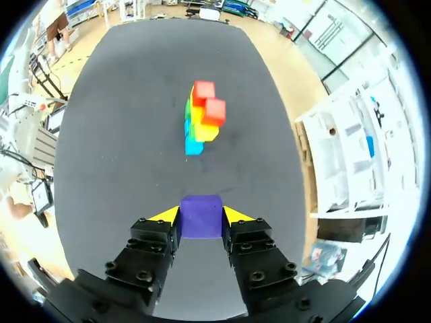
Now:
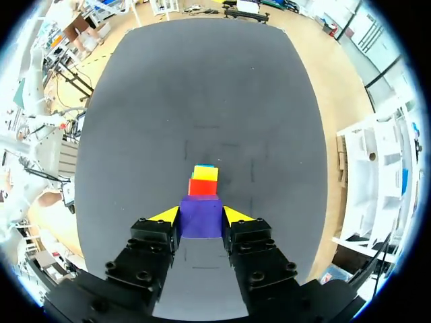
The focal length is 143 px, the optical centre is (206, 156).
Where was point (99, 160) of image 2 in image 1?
[88, 119]
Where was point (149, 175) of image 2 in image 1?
[141, 121]
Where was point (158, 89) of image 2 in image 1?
[147, 63]
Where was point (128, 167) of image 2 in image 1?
[120, 118]
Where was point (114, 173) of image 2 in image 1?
[104, 126]
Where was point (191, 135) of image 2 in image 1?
[177, 90]
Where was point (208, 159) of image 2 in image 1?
hidden
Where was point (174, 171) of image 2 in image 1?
[165, 115]
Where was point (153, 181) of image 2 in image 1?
[145, 125]
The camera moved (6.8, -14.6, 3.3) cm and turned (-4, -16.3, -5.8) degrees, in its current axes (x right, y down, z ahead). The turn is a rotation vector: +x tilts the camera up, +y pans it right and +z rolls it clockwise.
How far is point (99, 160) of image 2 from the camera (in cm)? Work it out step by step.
Same point in image 1: (88, 119)
Lens distortion: too large to triangulate
Depth ≈ 28.0 cm
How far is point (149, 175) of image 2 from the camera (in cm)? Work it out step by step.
Same point in image 1: (141, 121)
Lens distortion: too large to triangulate
Depth ≈ 27.2 cm
